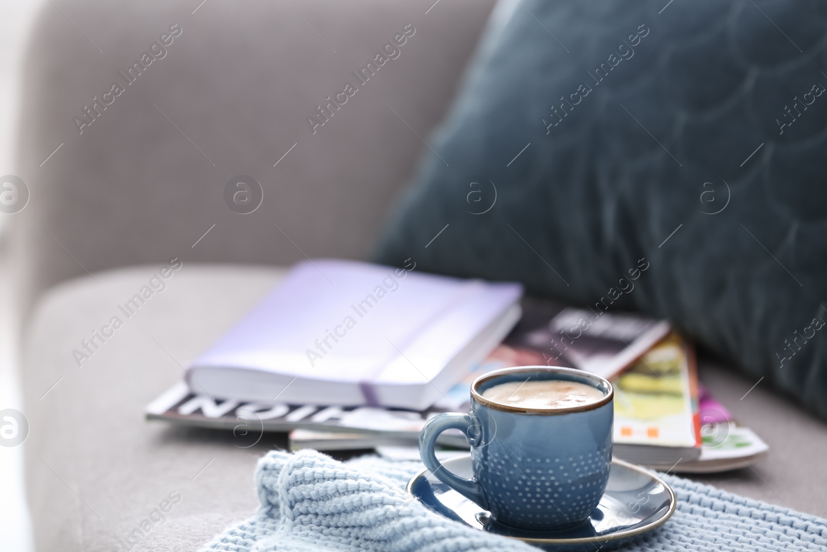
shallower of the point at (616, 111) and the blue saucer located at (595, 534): The blue saucer located at (595, 534).
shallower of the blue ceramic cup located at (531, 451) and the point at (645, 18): The blue ceramic cup located at (531, 451).
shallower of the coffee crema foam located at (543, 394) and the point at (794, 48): The coffee crema foam located at (543, 394).
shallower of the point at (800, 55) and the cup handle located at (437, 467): The cup handle located at (437, 467).
